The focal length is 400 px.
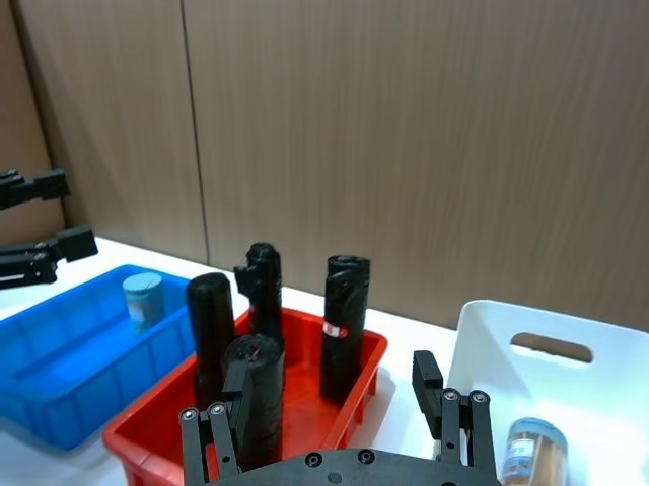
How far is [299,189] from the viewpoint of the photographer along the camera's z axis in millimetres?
613

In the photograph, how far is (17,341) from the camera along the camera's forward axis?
0.467 meters

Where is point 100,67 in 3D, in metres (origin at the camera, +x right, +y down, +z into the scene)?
(-0.383, -0.306, 0.684)

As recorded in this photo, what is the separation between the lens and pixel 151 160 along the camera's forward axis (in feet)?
2.352

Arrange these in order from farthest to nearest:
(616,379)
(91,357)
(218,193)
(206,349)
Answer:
(218,193)
(91,357)
(616,379)
(206,349)

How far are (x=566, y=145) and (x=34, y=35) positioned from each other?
2.878 feet

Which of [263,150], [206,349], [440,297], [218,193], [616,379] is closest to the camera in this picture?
[206,349]

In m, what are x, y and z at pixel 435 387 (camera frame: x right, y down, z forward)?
(0.041, 0.053, 0.145)

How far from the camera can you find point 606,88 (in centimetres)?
40.5

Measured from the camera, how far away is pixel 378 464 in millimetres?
103

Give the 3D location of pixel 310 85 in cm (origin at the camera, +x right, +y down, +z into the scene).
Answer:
(-1.6, -21.8, 54.9)

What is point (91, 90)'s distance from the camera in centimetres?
71.2

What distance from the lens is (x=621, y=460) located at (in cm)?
37.7

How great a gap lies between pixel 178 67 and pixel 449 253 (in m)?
0.501

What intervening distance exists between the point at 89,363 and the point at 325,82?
47.5 cm

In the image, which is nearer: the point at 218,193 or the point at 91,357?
the point at 91,357

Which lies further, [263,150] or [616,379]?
[263,150]

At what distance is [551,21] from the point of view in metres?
0.407

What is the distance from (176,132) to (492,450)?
2.215 feet

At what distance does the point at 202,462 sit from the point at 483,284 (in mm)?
492

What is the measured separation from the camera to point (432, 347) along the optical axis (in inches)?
21.49

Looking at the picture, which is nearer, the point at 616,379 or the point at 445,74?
the point at 616,379

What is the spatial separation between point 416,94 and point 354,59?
0.093m
